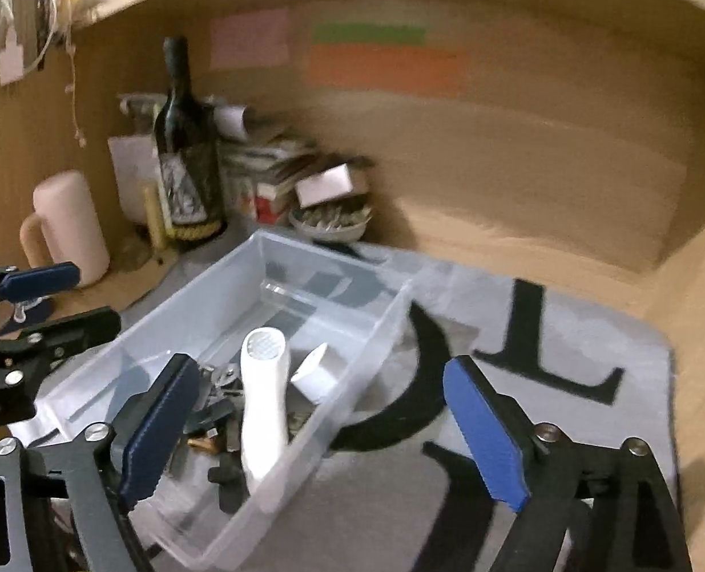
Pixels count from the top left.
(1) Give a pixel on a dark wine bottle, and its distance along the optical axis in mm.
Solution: <184, 148>, 340 mm
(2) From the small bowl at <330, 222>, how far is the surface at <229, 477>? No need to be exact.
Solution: around 316 mm
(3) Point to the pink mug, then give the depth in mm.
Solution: <70, 228>, 338 mm
